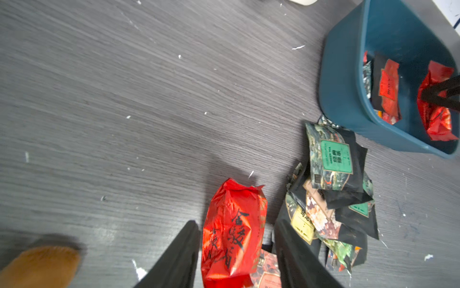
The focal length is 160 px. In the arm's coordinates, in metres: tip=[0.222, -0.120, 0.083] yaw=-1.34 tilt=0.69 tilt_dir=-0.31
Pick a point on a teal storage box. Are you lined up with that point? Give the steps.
Teal storage box: at (382, 27)
Where the gripper would land if it went straight down: (209, 205)
Error right in the picture ~ 0.249 m
Error up in the picture ~ 0.219 m
Picture right, in the arm's axes = (cos(yaw), sin(yaw)) = (cos(-1.34), sin(-1.34)) = (0.229, -0.973)
Picture up, in the arm's axes = (-sin(yaw), cos(yaw)) = (0.973, 0.229)
Move = error right * picture right + error up * picture up = 0.249 * (0.229, -0.973) + 0.219 * (0.973, 0.229) = (0.270, -0.192) m
New position = tip + move = (0.222, -0.120) + (0.270, -0.192) = (0.492, -0.312) m
Length of the move = sqrt(0.270**2 + (-0.192)**2) = 0.331 m
Lined up (within 0.02 m)? 0.331 >= 0.02, so no
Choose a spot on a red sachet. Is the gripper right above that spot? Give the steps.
Red sachet: at (233, 227)
Where the gripper would land if it went straight down: (209, 205)
Error right in the picture ~ 0.019 m
Error up in the picture ~ -0.016 m
Picture right, in the arm's axes = (cos(yaw), sin(yaw)) = (cos(-1.34), sin(-1.34)) = (0.229, -0.973)
Picture up, in the arm's axes = (-sin(yaw), cos(yaw)) = (0.973, 0.229)
Move = error right * picture right + error up * picture up = 0.019 * (0.229, -0.973) + (-0.016) * (0.973, 0.229) = (-0.011, -0.022) m
New position = tip + move = (0.222, -0.120) + (-0.011, -0.022) = (0.211, -0.142) m
Length of the move = sqrt((-0.011)**2 + (-0.022)**2) = 0.025 m
Lined up (within 0.02 m)? 0.025 >= 0.02, so no
